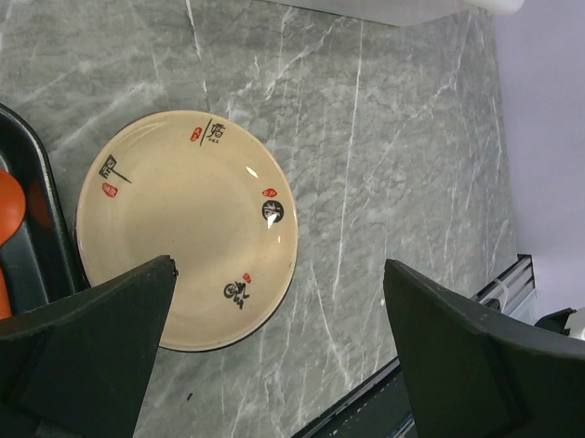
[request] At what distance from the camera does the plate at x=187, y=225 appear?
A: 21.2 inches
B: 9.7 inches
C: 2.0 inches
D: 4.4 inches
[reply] B
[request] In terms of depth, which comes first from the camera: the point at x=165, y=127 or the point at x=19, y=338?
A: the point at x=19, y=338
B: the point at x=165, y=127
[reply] A
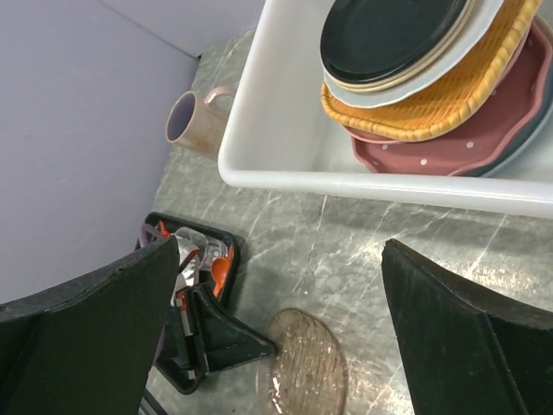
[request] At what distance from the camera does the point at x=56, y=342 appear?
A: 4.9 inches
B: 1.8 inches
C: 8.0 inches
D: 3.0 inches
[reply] D
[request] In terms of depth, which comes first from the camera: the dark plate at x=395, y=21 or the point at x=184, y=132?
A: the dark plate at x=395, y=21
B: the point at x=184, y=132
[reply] A
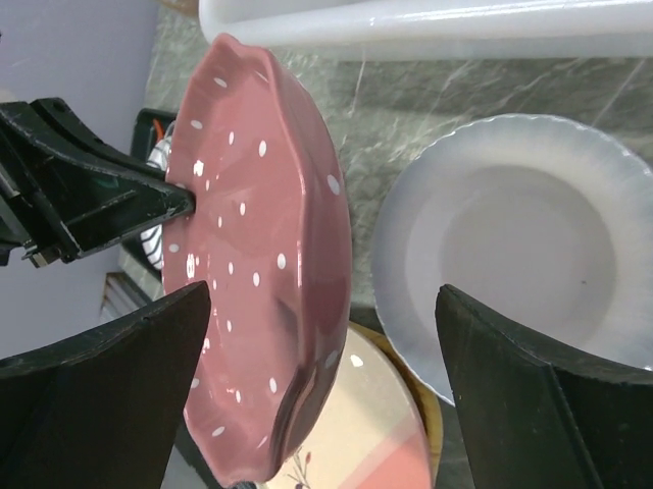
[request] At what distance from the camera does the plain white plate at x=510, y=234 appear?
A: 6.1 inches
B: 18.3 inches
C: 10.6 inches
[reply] C
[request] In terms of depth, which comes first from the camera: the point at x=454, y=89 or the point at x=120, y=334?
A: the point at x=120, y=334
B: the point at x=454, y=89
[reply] A
